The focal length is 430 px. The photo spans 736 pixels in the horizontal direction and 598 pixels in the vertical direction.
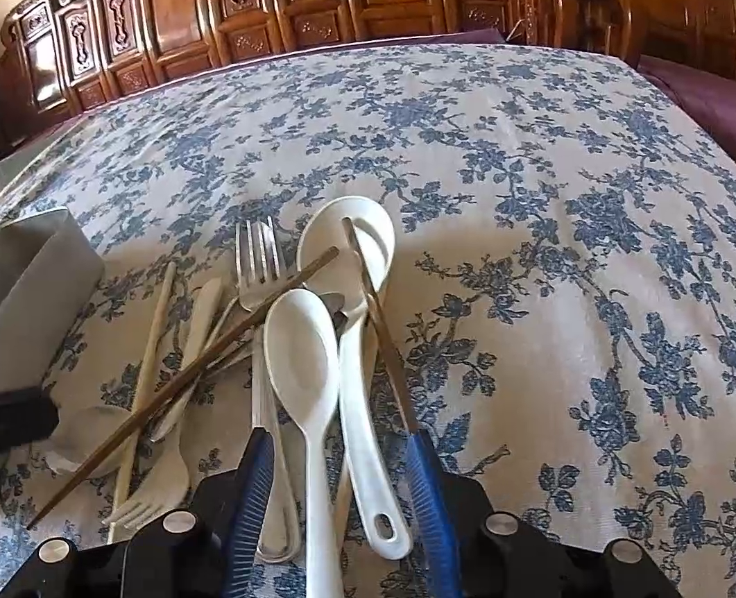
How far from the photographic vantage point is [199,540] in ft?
0.219

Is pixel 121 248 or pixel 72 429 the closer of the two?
pixel 72 429

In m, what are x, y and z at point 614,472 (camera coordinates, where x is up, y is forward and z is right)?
(-0.064, 0.135, 0.097)

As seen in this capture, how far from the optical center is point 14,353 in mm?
185

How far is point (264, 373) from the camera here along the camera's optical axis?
0.188 metres

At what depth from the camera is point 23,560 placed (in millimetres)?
127

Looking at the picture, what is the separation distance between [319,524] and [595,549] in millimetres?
101

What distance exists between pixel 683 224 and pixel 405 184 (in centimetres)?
19.8

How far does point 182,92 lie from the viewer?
1.972ft

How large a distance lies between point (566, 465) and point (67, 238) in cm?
30.7

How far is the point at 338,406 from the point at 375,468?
40mm

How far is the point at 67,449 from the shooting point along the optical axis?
0.170m

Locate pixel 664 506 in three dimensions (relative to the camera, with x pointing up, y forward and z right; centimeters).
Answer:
(-7.6, 12.1, 11.7)

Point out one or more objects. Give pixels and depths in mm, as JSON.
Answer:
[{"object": "pale chopstick", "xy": [149, 368], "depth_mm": 198}, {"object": "steel fork", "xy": [257, 264], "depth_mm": 239}]

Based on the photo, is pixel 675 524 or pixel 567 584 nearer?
pixel 567 584

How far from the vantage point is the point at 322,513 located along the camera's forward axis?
13.6 centimetres

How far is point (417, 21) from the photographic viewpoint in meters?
1.049

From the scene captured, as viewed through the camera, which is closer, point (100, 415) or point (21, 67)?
point (100, 415)
